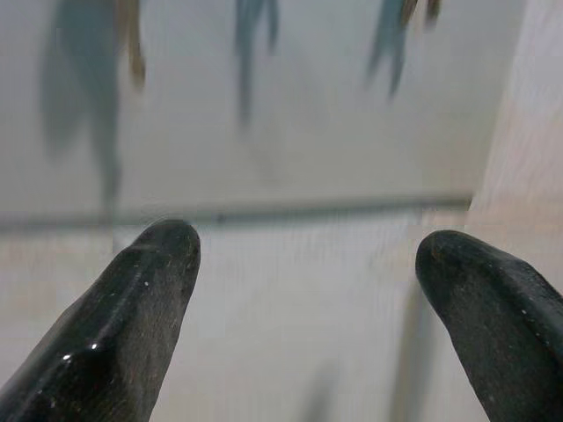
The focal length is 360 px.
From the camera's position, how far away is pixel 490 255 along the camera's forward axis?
0.08 metres

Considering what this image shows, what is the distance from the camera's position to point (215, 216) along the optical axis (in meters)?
0.19

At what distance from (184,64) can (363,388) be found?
251 millimetres

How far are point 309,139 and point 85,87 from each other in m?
0.10

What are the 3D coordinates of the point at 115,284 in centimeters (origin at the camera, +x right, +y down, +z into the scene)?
(-3.1, 1.4, 6.5)

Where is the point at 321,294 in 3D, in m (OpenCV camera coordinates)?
(0.023, 0.055, 0.229)

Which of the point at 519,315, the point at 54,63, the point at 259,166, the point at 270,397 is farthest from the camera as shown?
the point at 270,397

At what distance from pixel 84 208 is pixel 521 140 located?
0.818 feet

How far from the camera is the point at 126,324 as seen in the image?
5.9 cm

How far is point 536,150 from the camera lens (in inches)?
8.90

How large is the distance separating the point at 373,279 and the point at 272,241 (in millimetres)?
76

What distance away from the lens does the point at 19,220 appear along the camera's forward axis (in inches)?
6.69

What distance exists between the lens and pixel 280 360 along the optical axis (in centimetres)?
24.2

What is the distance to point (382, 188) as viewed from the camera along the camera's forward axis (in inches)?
8.19

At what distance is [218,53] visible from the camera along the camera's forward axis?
6.31 inches

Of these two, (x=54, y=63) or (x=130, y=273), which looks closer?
(x=130, y=273)

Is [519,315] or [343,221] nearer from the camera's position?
[519,315]

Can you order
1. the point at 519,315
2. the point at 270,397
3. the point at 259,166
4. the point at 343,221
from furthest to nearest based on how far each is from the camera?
the point at 270,397, the point at 343,221, the point at 259,166, the point at 519,315

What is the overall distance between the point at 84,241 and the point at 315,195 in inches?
4.78

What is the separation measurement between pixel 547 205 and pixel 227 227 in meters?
0.22

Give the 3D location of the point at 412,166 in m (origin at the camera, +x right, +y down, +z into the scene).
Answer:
(0.073, -0.023, 0.207)

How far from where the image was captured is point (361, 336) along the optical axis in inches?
9.88

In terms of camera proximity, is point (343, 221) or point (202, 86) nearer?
point (202, 86)
